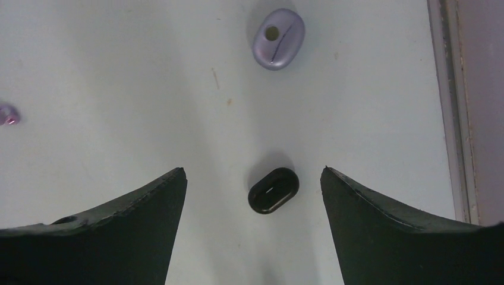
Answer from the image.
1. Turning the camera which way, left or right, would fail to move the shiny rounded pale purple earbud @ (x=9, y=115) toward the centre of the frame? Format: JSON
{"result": "right"}
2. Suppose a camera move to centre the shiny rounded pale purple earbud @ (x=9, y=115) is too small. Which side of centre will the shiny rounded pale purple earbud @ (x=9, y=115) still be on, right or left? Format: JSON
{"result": "left"}
